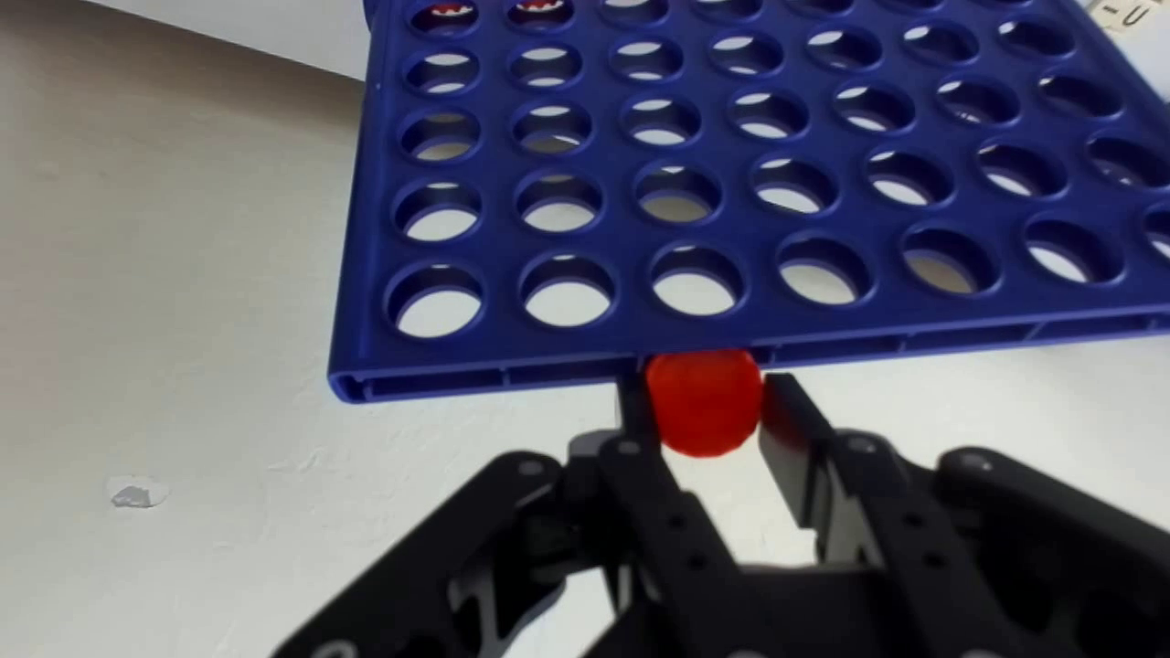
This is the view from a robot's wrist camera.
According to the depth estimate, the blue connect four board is 194 millimeters from the camera.
